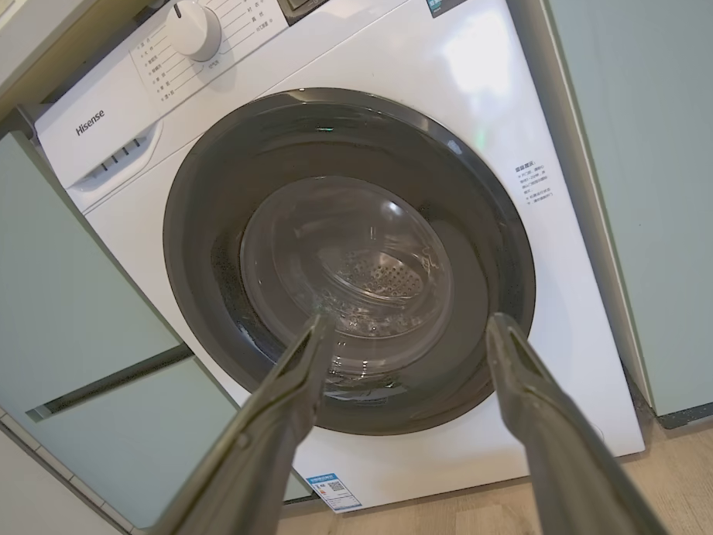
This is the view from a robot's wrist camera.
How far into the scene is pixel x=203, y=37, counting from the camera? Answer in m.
About 0.454 metres
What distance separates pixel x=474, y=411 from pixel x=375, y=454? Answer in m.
About 0.206 metres
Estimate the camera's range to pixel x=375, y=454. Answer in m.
About 0.678 metres
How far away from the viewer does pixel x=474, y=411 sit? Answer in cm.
About 58.3 centimetres
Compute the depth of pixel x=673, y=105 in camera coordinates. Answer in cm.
About 37.2 centimetres
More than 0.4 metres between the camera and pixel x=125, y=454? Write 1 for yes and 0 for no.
1
